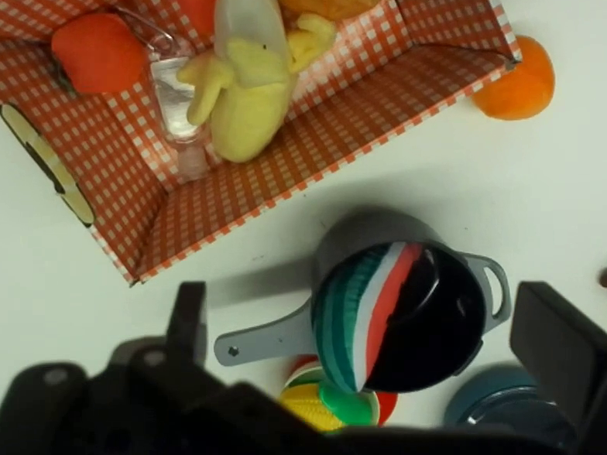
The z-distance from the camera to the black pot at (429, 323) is 42.6 centimetres.
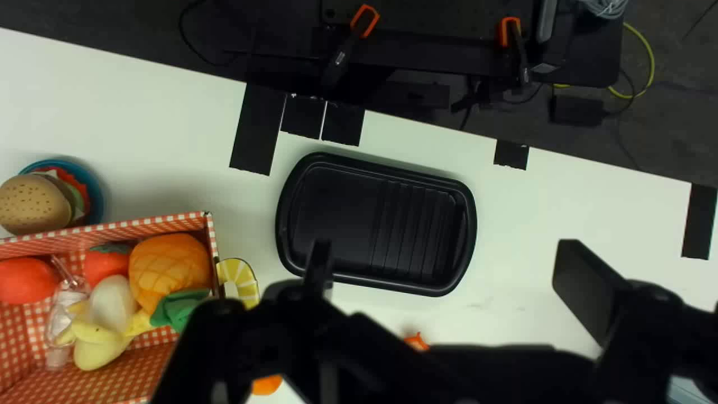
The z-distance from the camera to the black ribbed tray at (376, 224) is 52.7 centimetres.
